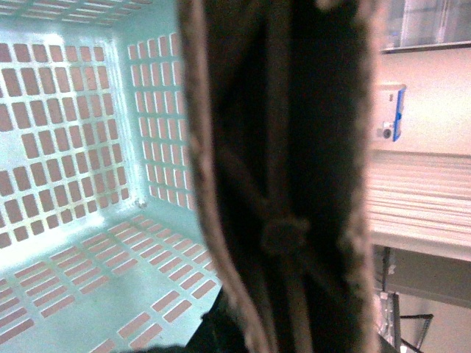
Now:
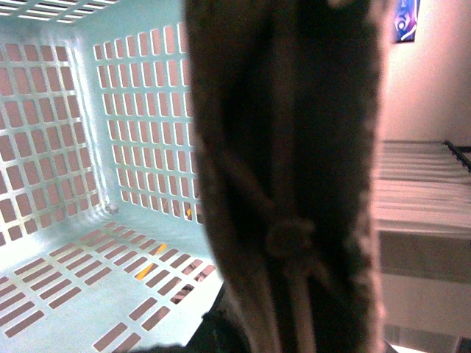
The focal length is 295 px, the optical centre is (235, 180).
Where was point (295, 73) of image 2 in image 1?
on the gripper
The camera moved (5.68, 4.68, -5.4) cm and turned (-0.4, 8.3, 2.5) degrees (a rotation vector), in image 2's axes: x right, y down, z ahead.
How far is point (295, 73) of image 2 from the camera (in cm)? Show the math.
Match in image 1: it moves with the camera, so can't triangulate
Depth ≈ 5.9 cm
